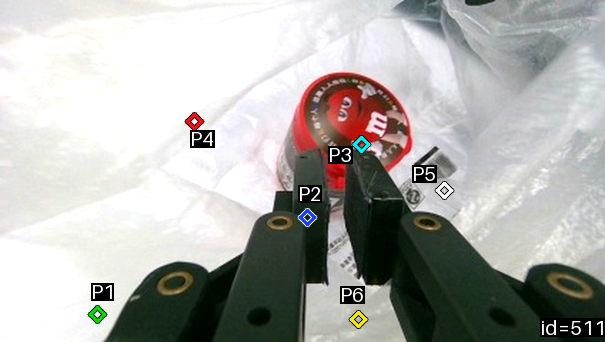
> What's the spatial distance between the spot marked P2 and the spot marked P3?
8.7 cm
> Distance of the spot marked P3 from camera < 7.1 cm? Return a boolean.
False
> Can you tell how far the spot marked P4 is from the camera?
22.2 cm
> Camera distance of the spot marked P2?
8.0 cm
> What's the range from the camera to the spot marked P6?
19.5 cm
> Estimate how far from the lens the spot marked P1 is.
16.8 cm
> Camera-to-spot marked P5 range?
24.8 cm
